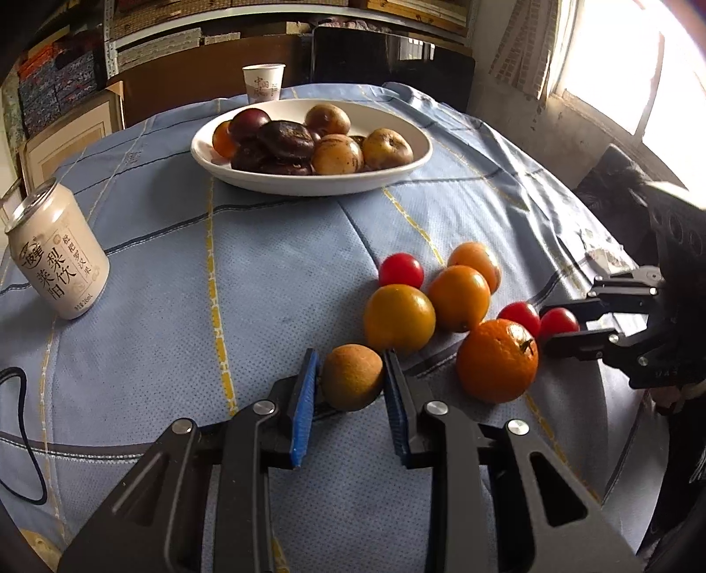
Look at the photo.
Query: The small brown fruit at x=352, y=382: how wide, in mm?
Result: 26mm
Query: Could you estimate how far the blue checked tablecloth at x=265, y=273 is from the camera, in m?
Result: 0.165m
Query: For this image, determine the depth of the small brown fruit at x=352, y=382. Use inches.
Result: 4.0in
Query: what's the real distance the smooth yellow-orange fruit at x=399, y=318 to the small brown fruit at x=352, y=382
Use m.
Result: 0.038m
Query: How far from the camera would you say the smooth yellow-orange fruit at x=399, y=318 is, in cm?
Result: 12.2cm
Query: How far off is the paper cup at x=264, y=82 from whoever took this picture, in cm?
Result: 33.0cm
